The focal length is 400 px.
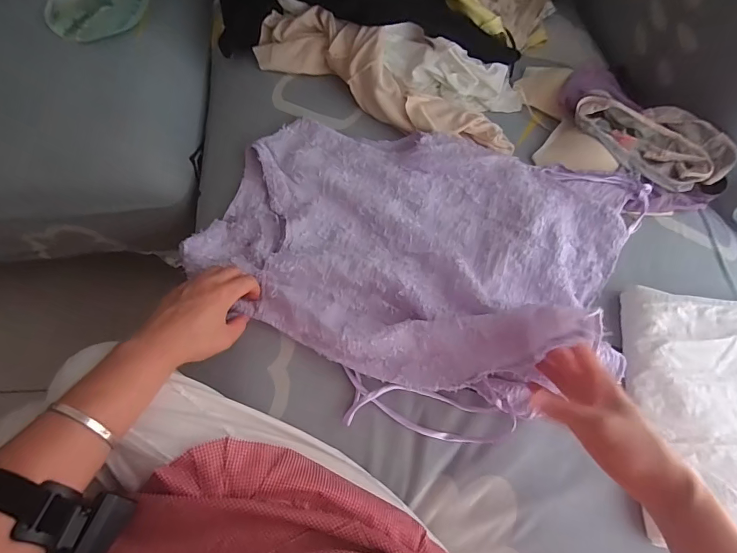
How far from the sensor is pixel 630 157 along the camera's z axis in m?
0.604

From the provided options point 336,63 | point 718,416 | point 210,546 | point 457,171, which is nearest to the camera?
point 210,546

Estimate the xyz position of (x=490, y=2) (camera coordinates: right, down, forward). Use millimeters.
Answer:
(217, -487, 713)

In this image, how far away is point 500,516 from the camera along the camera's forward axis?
0.453 metres

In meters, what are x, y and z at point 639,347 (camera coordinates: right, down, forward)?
(0.332, 0.086, 0.493)

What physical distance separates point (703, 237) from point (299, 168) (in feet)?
1.980

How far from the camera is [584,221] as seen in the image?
22.76 inches

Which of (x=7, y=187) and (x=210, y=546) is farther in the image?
(x=7, y=187)

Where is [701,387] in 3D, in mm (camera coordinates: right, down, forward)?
(388, 129, 471)

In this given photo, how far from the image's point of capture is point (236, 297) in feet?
1.478

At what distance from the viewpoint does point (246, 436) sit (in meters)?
0.392

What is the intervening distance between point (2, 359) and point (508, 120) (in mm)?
1351

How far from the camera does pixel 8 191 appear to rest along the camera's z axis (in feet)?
2.709

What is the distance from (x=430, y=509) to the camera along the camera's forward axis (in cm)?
46.4

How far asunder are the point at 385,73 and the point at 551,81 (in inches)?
11.84

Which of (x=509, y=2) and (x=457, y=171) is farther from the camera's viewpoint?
(x=509, y=2)

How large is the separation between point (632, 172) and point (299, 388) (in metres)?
0.569

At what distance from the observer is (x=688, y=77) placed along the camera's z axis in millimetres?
646

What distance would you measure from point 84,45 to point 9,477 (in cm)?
73.2

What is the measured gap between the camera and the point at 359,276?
0.503 m

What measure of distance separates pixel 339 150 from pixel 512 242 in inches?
11.57

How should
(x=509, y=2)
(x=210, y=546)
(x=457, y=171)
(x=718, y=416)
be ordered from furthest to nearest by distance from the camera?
(x=509, y=2), (x=457, y=171), (x=718, y=416), (x=210, y=546)
